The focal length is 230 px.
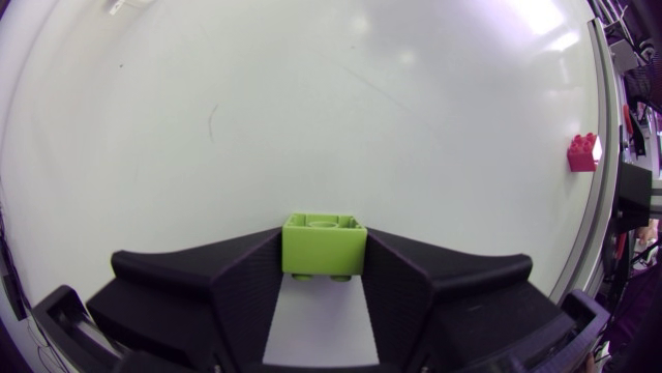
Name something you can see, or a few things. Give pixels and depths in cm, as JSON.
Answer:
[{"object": "lime green brick", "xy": [324, 235], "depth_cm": 8.4}]

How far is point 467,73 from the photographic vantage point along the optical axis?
120 millimetres

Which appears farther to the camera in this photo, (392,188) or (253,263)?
(392,188)

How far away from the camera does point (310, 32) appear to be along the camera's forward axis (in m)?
0.12

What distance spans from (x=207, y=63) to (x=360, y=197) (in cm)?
11.6

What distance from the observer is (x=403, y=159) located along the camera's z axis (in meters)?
0.12

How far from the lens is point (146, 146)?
0.379ft

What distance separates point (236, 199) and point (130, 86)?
115 millimetres

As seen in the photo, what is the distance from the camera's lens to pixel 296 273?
0.278 feet

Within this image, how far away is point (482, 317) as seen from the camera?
32 mm

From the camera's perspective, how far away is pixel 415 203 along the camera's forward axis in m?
0.12

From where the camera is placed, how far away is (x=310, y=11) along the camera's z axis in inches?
4.69

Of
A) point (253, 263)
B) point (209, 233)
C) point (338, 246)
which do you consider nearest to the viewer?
point (253, 263)

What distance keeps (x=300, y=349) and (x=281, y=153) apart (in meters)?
0.12

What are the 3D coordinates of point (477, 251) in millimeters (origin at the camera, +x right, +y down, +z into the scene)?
(98, 52, 117)

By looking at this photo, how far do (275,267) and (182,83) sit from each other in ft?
0.38

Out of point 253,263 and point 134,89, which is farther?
point 134,89

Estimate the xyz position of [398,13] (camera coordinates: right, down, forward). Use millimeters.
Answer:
(49, -99, 120)
